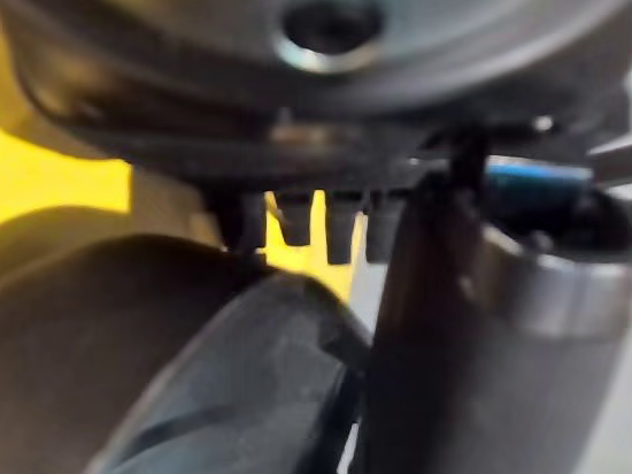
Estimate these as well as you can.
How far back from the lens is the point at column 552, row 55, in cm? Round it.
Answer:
5 cm
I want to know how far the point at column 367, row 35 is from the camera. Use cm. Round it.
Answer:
5 cm
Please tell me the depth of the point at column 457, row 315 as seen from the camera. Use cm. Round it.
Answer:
5 cm
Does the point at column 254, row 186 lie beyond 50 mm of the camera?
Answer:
yes
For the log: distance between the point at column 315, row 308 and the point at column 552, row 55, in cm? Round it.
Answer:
6 cm
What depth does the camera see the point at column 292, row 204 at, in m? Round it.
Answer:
0.10 m
